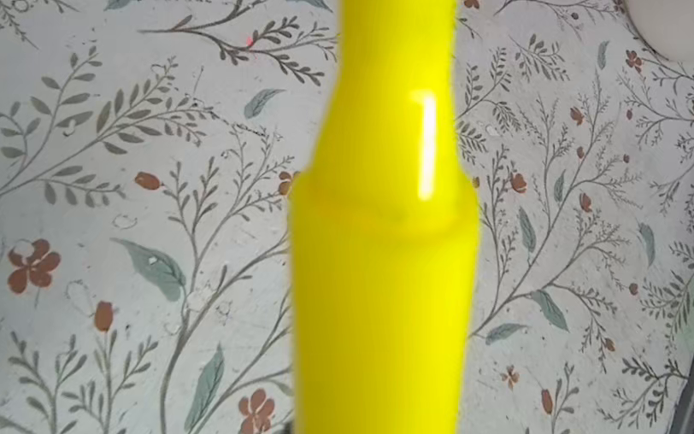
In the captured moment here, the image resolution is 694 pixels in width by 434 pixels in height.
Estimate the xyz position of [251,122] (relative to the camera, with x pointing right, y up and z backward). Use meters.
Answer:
(-0.042, 0.040, -0.253)

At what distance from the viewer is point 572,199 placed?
342 millimetres

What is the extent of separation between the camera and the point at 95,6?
0.759ft

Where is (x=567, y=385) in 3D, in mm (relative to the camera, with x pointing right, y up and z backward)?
(115, -80, -308)

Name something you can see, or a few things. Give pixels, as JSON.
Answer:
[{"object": "bright yellow pen", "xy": [381, 166]}]

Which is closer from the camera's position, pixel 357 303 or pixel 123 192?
pixel 357 303

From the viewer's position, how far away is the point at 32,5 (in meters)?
0.22

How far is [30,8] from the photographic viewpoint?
22.0 centimetres

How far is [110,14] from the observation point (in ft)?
0.77

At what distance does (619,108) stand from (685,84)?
0.334 feet

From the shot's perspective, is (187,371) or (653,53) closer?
(187,371)

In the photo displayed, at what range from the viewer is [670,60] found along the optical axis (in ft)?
1.42

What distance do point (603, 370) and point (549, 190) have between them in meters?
0.10

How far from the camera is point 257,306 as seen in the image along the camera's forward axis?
0.24 metres

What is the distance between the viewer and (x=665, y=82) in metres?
0.42

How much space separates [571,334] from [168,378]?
0.688 ft
